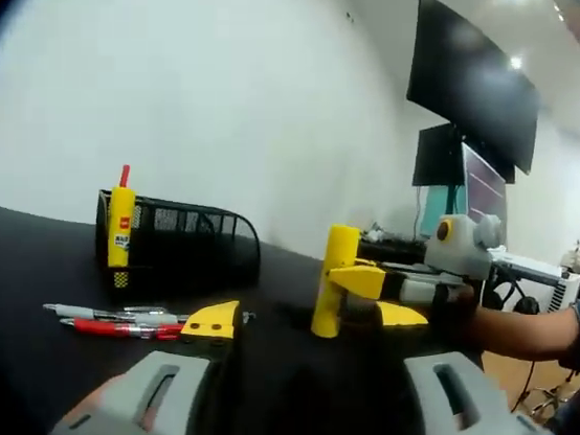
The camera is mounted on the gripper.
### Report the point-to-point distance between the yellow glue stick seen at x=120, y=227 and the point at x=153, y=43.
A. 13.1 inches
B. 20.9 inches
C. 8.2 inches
B. 20.9 inches

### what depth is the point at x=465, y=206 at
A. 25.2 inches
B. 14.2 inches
B. 14.2 inches

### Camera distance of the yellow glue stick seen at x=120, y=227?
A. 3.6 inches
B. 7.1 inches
B. 7.1 inches

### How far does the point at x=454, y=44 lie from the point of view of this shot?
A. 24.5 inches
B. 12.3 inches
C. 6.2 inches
B. 12.3 inches

